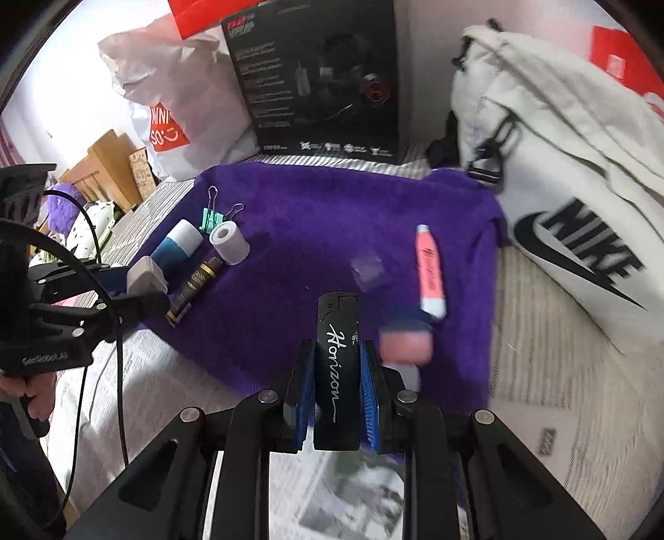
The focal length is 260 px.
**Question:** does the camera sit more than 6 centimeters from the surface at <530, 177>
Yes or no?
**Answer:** yes

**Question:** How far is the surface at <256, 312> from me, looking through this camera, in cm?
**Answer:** 19.8 centimeters

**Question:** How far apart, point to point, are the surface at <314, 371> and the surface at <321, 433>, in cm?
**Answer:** 2.9 centimeters

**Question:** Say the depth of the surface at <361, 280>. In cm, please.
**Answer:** 18.2 centimeters

